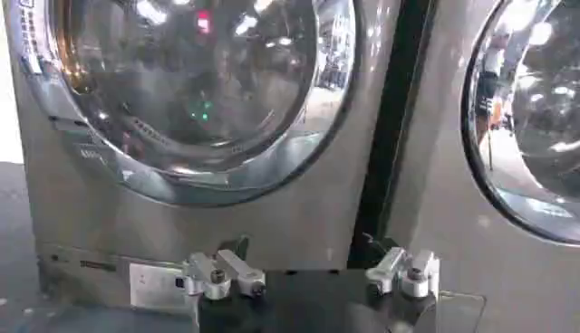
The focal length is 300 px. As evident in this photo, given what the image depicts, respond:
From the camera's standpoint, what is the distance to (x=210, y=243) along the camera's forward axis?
0.69 metres

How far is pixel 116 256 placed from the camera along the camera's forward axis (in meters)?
0.72

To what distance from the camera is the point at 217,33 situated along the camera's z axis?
0.56 m

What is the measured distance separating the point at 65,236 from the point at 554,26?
1146 mm

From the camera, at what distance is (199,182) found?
0.60 metres

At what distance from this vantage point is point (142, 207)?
67.5 centimetres

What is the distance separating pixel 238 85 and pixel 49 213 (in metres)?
0.55

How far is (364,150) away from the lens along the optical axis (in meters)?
0.62

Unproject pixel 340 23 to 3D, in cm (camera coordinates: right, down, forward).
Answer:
(8.3, -26.5, 53.0)

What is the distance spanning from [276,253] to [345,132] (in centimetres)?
31.5

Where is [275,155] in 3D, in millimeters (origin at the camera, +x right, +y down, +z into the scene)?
(-34, -34, 586)

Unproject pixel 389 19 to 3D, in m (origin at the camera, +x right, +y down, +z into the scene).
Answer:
(0.178, -0.284, 0.553)

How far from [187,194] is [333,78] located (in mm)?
370

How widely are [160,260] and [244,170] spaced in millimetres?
332

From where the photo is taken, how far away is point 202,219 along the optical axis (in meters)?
0.67

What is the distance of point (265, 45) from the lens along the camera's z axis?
563 millimetres

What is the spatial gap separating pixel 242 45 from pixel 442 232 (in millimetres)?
591

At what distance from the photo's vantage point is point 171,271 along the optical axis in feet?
2.37
